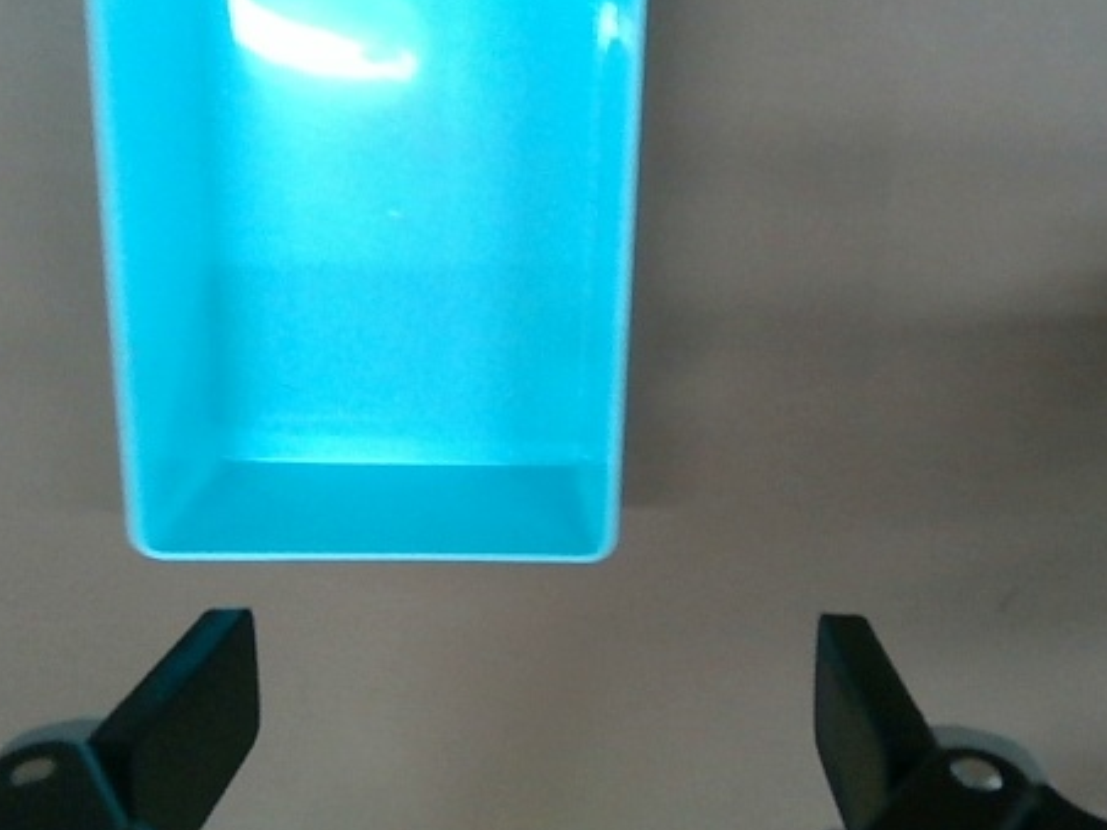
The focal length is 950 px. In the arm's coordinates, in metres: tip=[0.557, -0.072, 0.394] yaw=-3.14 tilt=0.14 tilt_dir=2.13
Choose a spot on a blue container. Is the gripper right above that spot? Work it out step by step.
Blue container: pixel (368, 91)
Going straight down, the gripper lands at: (526, 276)
Gap right in the picture ≈ -0.084 m
Gap up in the picture ≈ 0.106 m
Picture right, in the arm's axes = (cos(yaw), sin(yaw)) = (cos(-3.14), sin(-3.14)) = (-1.000, -0.002)
Picture up, in the arm's axes = (-sin(yaw), cos(yaw)) = (0.002, -1.000)
Move = gap right * picture right + gap up * picture up = -0.084 * (-1.000, -0.002) + 0.106 * (0.002, -1.000) = (0.084, -0.106) m
Target = tip + move = (0.557, -0.072) + (0.084, -0.106) = (0.641, -0.178) m
Distance to move = sqrt(0.084^2 + (-0.106)^2) = 0.135 m
Lined up (within 0.02 m)? 0.135 >= 0.02, so no
